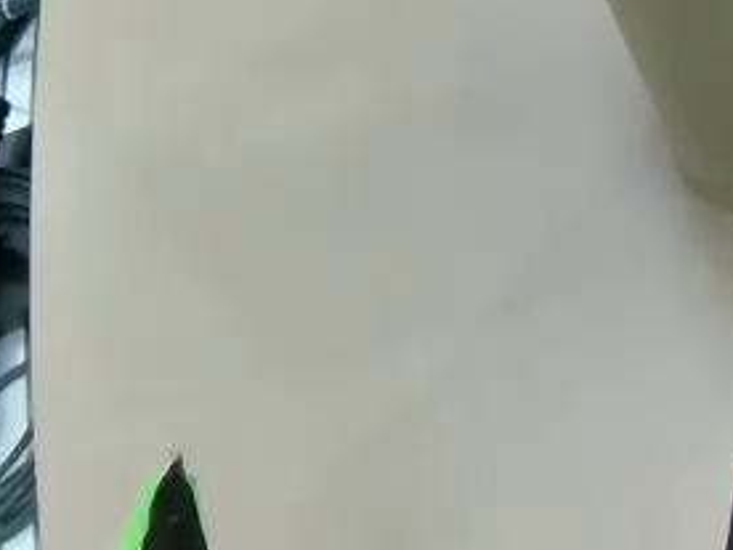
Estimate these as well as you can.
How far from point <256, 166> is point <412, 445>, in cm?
Approximately 11.2 cm.

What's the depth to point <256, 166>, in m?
Roughly 0.309 m.

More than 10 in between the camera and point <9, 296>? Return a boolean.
true

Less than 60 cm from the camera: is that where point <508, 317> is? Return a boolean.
true

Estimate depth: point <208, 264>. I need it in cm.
I'd estimate 29.9 cm.

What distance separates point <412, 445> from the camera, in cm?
It's about 24.4 cm away.

